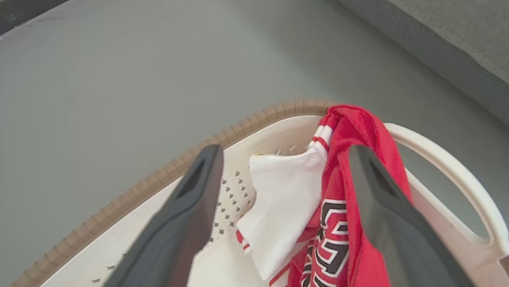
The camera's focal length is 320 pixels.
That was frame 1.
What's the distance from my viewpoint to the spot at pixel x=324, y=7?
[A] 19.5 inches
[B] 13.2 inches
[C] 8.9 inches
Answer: [A] 19.5 inches
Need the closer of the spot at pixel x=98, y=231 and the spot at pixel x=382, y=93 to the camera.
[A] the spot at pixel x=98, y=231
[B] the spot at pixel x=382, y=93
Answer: [A] the spot at pixel x=98, y=231
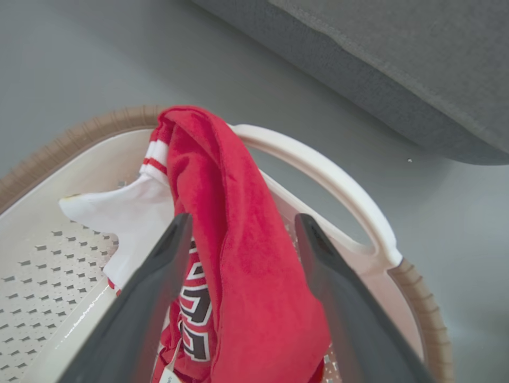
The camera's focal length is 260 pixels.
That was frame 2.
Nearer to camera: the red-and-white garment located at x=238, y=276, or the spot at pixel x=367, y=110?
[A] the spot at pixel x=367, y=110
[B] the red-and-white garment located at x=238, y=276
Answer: [B] the red-and-white garment located at x=238, y=276
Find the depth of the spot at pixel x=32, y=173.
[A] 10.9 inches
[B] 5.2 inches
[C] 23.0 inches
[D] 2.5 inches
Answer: [B] 5.2 inches
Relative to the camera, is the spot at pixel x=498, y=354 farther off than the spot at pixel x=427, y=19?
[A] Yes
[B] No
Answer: [A] Yes
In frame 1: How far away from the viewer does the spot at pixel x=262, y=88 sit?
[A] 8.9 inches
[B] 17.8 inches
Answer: [B] 17.8 inches
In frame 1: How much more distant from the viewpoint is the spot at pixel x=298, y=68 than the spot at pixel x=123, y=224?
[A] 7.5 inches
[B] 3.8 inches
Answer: [A] 7.5 inches
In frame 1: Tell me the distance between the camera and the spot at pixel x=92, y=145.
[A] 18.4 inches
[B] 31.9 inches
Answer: [A] 18.4 inches
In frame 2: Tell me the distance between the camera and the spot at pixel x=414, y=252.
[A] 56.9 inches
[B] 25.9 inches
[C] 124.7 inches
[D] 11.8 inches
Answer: [D] 11.8 inches
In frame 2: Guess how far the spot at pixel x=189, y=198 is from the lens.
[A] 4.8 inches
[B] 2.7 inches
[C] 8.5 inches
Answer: [A] 4.8 inches
